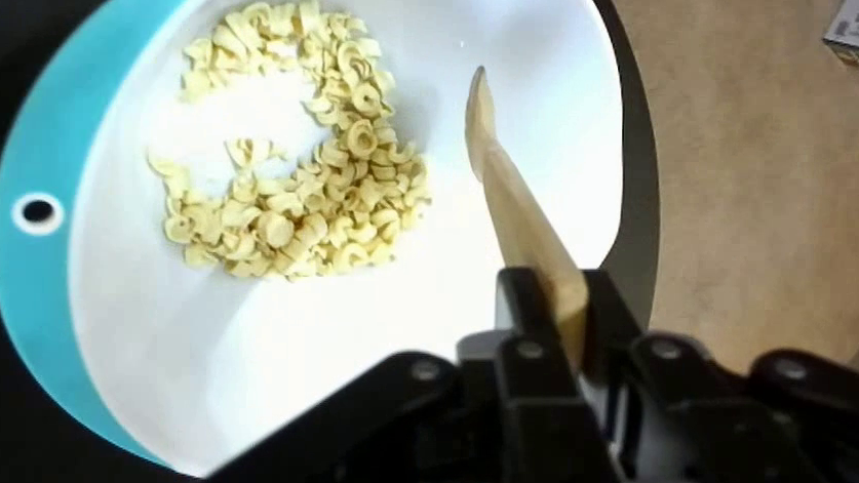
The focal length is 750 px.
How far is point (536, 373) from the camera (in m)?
0.12
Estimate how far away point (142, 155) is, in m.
0.40
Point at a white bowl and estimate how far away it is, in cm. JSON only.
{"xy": [185, 356], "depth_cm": 38.9}
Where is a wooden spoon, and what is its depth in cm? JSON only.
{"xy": [531, 245], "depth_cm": 17.2}
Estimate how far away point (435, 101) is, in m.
0.45
